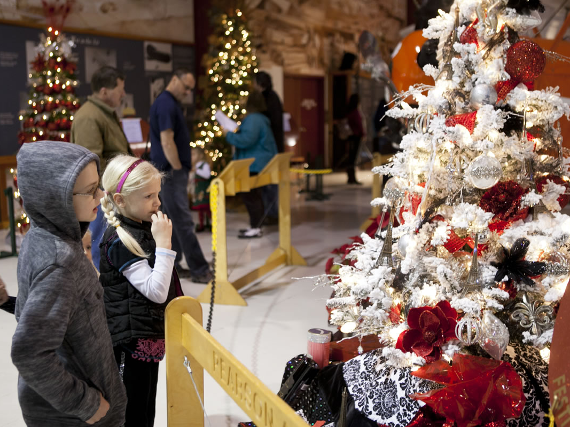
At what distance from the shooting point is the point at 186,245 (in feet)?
16.8

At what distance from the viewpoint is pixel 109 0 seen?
30.5ft

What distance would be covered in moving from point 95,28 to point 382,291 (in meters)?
8.07

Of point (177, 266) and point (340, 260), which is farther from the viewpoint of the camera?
point (177, 266)

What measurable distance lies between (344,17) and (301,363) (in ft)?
46.8

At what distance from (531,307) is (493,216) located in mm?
388

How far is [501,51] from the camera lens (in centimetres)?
247

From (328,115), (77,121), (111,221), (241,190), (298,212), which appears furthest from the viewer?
(328,115)

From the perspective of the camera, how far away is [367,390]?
234 centimetres

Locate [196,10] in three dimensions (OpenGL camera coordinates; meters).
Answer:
(-1.61, 3.71, -10.96)

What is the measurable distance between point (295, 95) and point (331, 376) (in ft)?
40.0

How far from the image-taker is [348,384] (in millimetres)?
2421

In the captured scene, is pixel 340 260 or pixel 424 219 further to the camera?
pixel 340 260

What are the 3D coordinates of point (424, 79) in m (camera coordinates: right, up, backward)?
(1.14, 1.09, -4.82)

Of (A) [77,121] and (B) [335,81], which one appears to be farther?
(B) [335,81]

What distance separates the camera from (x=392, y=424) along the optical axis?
2197 mm

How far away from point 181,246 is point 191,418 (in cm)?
341

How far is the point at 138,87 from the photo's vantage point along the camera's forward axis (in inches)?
385

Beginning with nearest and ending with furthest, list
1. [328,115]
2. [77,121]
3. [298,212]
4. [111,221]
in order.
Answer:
[111,221]
[77,121]
[298,212]
[328,115]

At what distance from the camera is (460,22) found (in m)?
2.62

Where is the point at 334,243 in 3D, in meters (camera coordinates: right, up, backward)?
(0.59, -0.36, -7.06)

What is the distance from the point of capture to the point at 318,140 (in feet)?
50.2

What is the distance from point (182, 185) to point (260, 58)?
7.86 meters
